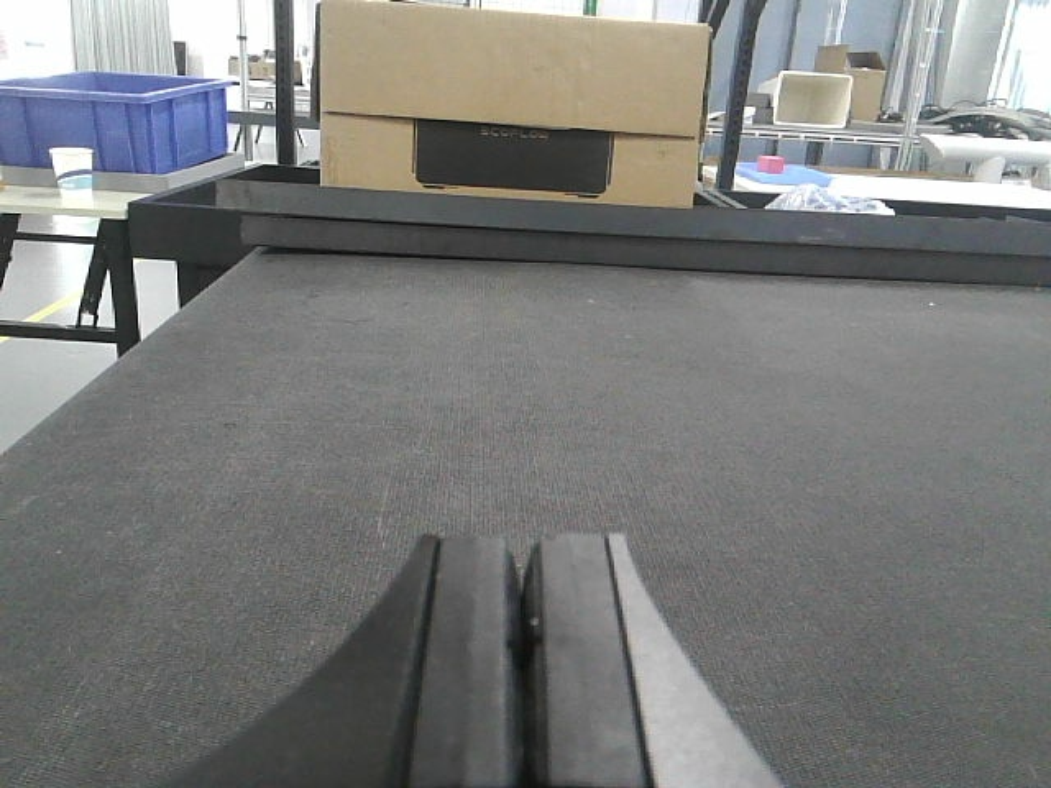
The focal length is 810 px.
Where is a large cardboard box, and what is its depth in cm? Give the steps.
Location: (513, 107)
Endpoints: (320, 91), (703, 116)
Size in pixels = sqrt((703 - 320)^2 + (116 - 91)^2) = 384 px
True size: about 44.9 cm
Distance from the camera = focal length * true size / size in pixels = 810 * 44.9 / 384 = 94.7 cm
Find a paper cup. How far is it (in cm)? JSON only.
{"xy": [71, 164], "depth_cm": 136.6}
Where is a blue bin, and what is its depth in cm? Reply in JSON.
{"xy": [115, 120], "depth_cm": 143.2}
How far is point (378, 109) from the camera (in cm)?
93.9
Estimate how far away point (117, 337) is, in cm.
142.1
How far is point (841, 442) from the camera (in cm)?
54.4
